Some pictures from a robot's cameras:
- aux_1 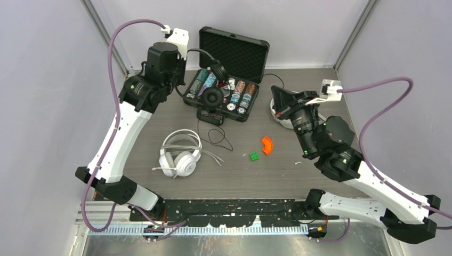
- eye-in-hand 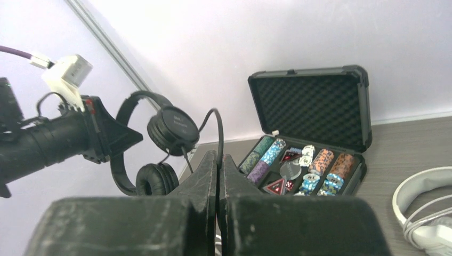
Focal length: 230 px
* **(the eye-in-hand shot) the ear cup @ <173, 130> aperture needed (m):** 0.068
